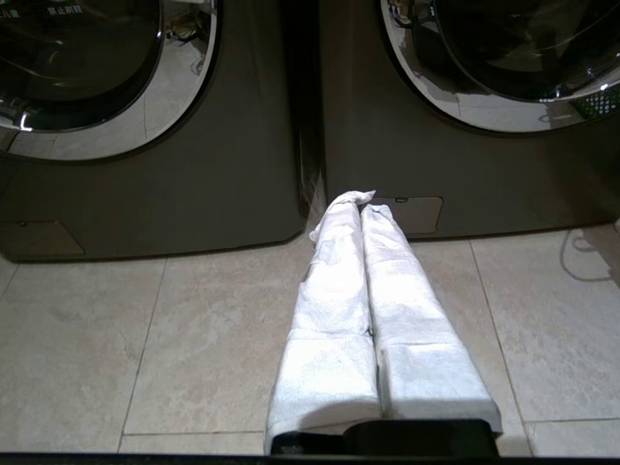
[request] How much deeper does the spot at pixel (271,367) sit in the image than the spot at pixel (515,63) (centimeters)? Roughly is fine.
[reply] 17 cm
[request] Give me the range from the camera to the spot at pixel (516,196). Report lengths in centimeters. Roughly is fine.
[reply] 82 cm
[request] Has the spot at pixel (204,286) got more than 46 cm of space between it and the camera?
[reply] yes
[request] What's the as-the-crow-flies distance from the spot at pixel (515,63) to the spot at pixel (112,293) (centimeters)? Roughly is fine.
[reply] 85 cm
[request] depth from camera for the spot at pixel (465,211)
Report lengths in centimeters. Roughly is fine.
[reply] 85 cm
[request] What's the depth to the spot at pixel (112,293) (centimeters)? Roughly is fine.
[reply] 90 cm
